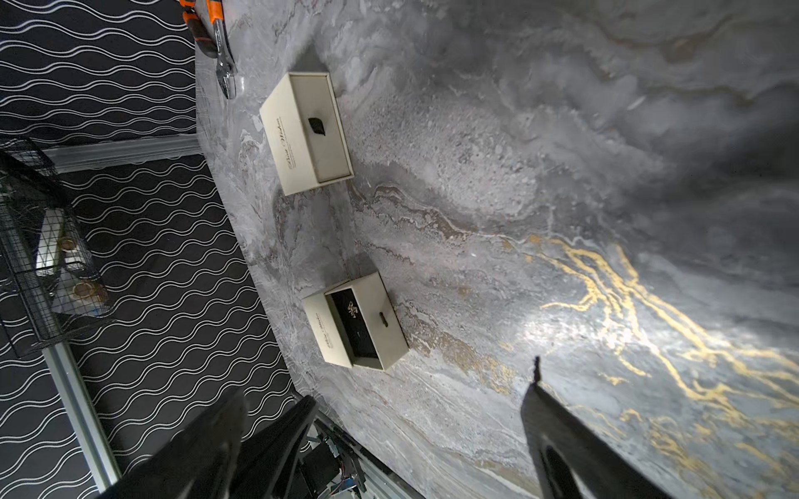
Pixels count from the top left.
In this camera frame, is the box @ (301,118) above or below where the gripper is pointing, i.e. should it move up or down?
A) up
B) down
A) up
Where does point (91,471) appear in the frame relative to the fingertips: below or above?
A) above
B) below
B) below
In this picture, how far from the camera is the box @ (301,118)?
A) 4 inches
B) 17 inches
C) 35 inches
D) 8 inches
D) 8 inches
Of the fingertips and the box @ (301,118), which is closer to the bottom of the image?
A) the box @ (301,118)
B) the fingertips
B) the fingertips
